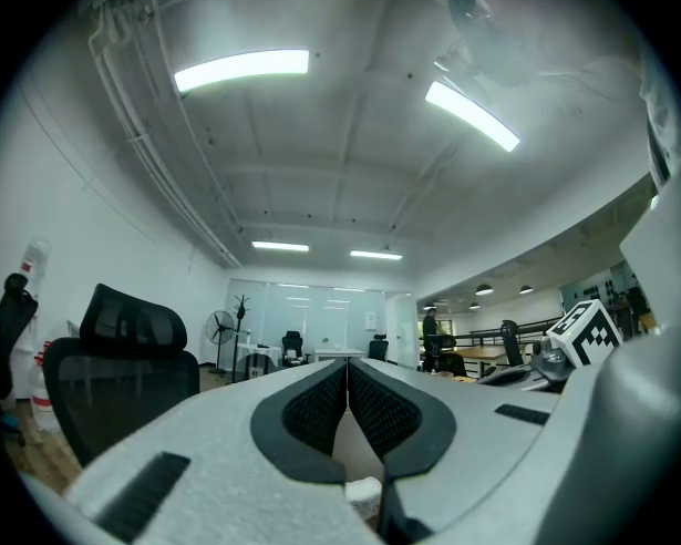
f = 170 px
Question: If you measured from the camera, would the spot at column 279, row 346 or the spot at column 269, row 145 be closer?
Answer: the spot at column 269, row 145

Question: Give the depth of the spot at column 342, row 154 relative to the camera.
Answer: about 2.33m

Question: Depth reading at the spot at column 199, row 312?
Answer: about 3.00m

